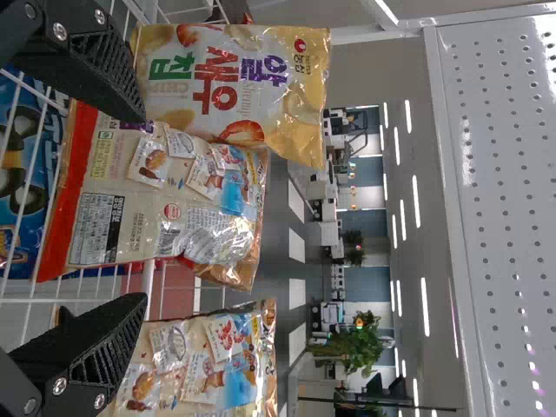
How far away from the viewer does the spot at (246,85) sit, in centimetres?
37.8 cm
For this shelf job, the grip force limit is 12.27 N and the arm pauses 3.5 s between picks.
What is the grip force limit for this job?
The grip force limit is 12.27 N.
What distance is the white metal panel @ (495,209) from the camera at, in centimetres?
35.2 cm
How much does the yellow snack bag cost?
I can't tell its price from this photo.
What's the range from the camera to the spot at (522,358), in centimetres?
31.5 cm
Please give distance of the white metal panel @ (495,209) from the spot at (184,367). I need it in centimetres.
33.9 cm
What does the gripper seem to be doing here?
It seems to be handling or reaching for bagged snacks at a wire rack.
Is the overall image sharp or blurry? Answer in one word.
Blurry
